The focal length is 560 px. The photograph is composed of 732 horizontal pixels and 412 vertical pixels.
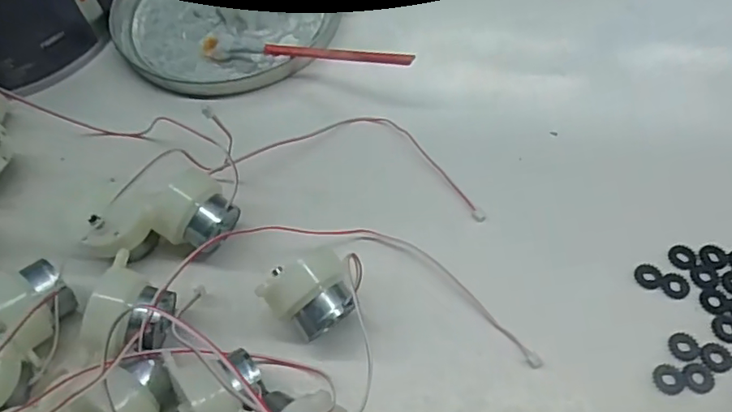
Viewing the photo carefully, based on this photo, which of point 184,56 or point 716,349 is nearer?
point 716,349

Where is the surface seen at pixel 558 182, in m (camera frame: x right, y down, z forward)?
(0.088, -0.011, 0.254)

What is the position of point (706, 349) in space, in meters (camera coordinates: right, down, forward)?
(0.127, 0.054, 0.209)

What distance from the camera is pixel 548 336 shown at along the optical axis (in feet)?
0.709

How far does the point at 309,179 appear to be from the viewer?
263mm

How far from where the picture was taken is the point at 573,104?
0.278m

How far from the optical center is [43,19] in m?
0.294

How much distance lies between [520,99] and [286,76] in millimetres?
124

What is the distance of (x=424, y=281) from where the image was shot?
9.03 inches

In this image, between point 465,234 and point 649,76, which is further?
point 649,76

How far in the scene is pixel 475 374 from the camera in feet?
0.692

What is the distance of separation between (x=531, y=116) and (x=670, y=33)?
9.6cm

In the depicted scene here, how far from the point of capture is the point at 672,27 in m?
0.299

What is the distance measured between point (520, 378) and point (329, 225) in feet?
0.328

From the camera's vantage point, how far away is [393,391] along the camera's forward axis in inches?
8.20

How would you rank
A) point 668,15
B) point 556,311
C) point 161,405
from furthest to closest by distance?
point 668,15
point 556,311
point 161,405

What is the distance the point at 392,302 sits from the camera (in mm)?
224

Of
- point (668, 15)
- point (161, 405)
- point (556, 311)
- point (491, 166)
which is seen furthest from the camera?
point (668, 15)

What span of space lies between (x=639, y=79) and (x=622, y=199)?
0.075 meters

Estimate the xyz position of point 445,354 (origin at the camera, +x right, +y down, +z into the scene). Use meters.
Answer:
(0.031, 0.057, 0.215)

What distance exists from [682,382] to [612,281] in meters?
0.044

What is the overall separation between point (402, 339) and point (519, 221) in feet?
0.244

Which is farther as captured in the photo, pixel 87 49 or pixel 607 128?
pixel 87 49
